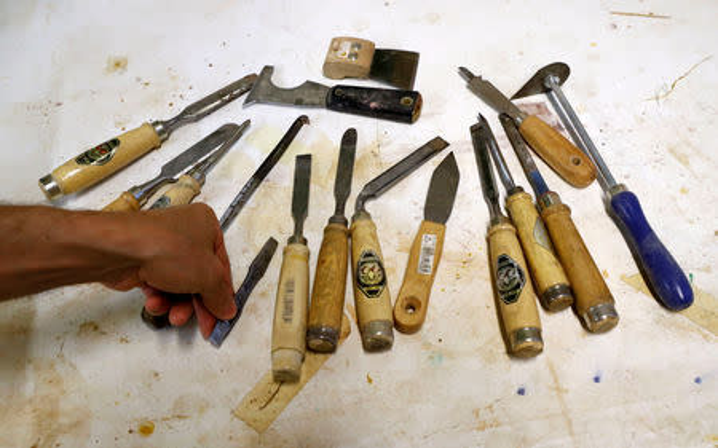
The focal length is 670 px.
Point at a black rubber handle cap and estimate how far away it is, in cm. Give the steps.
Location: (375, 102)
Opposite edges: (327, 98), (420, 107)
Size in the image = √((420 − 327)² + (107 − 98)²) = 93 px
Actual size ≈ 11.3 cm
Depth = focal length × actual size ÷ size in the image = 670 × 11.3 ÷ 93 = 81.4 cm
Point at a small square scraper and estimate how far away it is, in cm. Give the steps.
Location: (370, 62)
Opposite edges: (327, 55), (415, 70)
Size in the image = √((415 − 327)² + (70 − 55)²) = 89 px
Actual size ≈ 11.4 cm
Depth = focal length × actual size ÷ size in the image = 670 × 11.4 ÷ 89 = 85.8 cm
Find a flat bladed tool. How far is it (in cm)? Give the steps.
Location: (506, 262)
Opposite edges: (481, 115), (528, 354)
Size in the image = √((528 − 481)² + (354 − 115)²) = 244 px
Actual size ≈ 23.4 cm
Depth = focal length × actual size ÷ size in the image = 670 × 23.4 ÷ 244 = 64.3 cm
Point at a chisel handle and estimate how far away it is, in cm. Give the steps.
Location: (370, 286)
Opposite edges: (361, 212), (378, 349)
Size in the image = √((378 − 361)² + (349 − 212)²) = 138 px
Actual size ≈ 13.4 cm
Depth = focal length × actual size ÷ size in the image = 670 × 13.4 ÷ 138 = 65.1 cm
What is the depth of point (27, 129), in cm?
85.4
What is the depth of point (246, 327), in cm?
68.3
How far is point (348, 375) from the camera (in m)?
0.656
